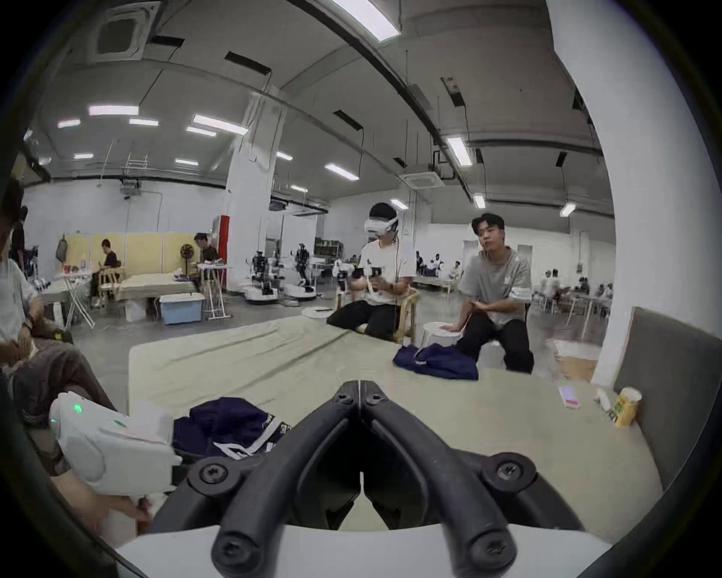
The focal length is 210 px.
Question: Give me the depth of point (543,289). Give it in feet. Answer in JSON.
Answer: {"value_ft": 16.3}

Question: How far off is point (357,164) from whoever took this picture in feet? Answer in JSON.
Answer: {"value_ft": 26.3}

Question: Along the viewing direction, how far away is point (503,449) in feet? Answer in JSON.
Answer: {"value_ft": 1.1}

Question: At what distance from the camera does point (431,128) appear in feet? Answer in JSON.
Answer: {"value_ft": 10.5}

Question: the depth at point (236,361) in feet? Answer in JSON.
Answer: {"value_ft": 2.4}

